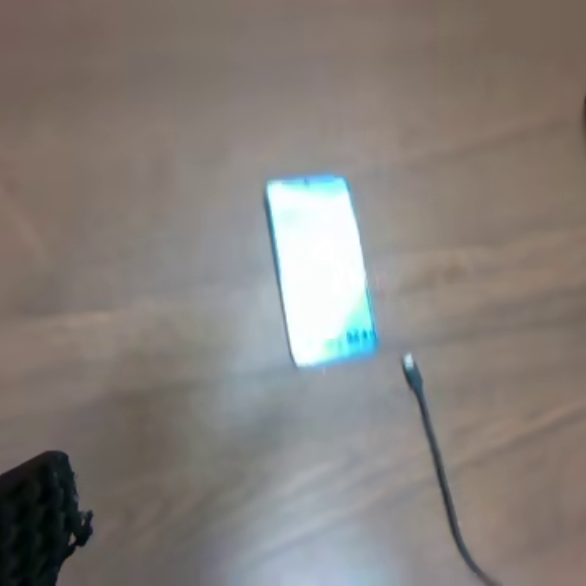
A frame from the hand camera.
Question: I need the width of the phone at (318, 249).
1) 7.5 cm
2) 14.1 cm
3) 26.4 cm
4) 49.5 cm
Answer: 1) 7.5 cm

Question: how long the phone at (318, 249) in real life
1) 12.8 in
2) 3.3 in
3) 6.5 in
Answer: 3) 6.5 in

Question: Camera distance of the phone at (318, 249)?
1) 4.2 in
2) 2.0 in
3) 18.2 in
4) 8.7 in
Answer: 3) 18.2 in

